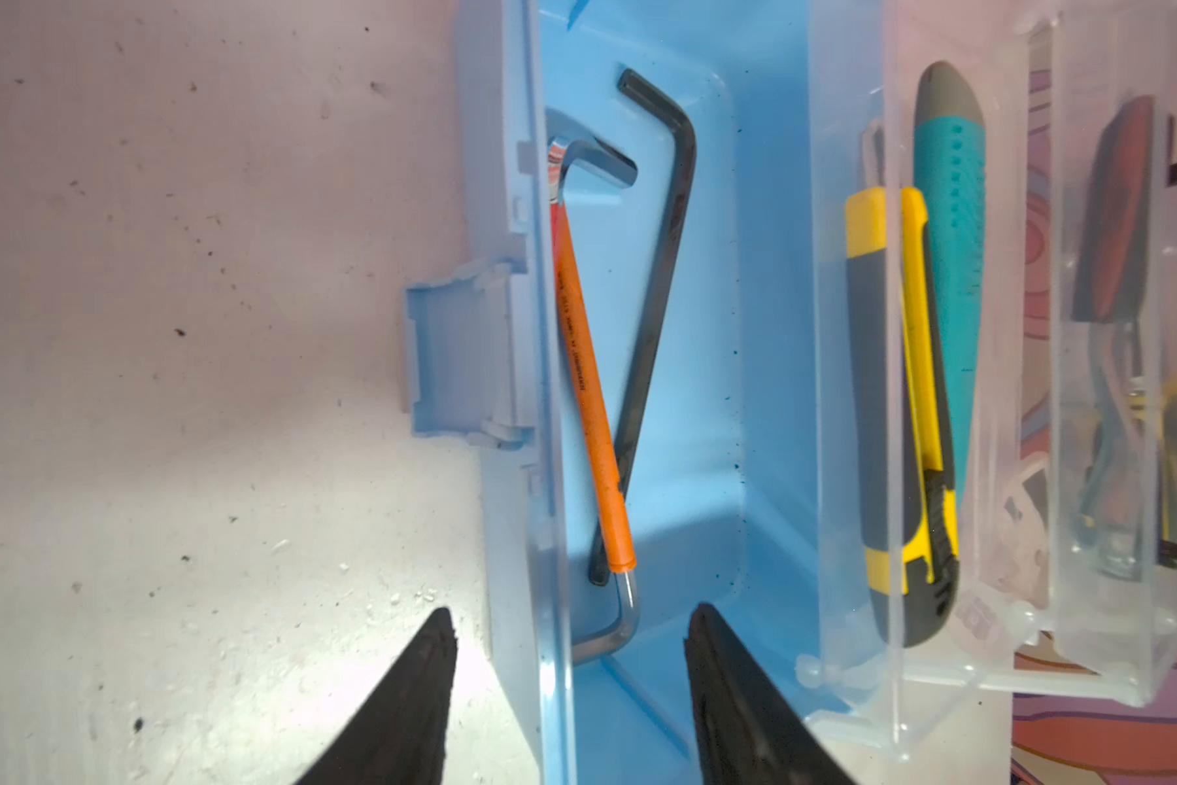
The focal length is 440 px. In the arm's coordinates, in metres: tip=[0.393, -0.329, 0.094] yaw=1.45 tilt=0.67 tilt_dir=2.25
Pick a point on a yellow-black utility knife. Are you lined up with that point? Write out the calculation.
Yellow-black utility knife: at (932, 538)
Spot straight below the gripper: (547, 623)
Gap right in the picture ≈ 0.131 m
Gap up in the picture ≈ 0.003 m
Picture right, in the arm's axes = (cos(yaw), sin(yaw)) = (cos(1.45), sin(1.45)) = (0.121, 0.993)
Picture up, in the arm's axes = (-sin(yaw), cos(yaw)) = (-0.993, 0.121)
Move = gap right · picture right + gap up · picture up = 0.131 · (0.121, 0.993) + 0.003 · (-0.993, 0.121) = (0.013, 0.130) m
New position = tip + move = (0.393, -0.329) + (0.013, 0.130) = (0.406, -0.199) m
Distance to move = √(0.013² + 0.130²) = 0.131 m
Lined up (within 0.02 m)? 0.131 ≥ 0.02, so no
